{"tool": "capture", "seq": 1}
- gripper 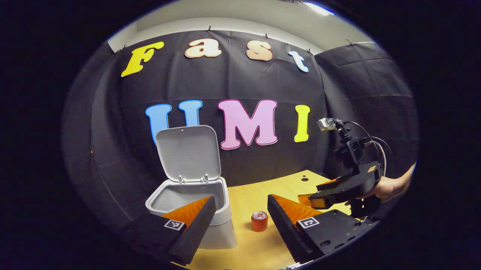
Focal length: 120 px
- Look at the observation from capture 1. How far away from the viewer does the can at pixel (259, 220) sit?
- 328 mm
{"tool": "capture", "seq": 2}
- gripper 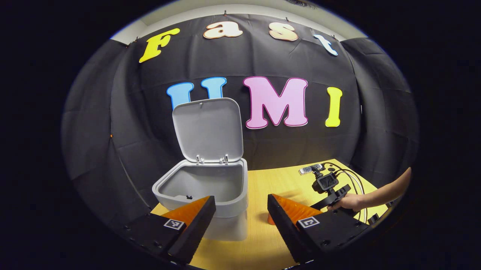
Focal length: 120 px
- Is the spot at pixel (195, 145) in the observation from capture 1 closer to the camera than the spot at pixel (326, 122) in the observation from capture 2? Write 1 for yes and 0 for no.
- 1
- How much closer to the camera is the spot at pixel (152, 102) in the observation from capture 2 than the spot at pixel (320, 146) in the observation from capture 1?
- 300 mm
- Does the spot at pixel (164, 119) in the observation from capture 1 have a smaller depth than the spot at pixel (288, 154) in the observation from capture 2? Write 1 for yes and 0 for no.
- 1
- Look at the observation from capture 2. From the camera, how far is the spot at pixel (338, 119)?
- 589 mm
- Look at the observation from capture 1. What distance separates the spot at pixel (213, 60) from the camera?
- 555 mm
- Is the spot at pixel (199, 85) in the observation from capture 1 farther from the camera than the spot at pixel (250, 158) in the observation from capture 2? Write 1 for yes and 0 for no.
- 0
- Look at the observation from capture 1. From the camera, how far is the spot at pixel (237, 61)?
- 590 mm
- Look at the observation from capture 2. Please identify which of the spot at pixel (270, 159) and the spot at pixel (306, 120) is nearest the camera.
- The spot at pixel (306, 120)
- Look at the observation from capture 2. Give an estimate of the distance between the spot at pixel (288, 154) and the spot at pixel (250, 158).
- 246 mm
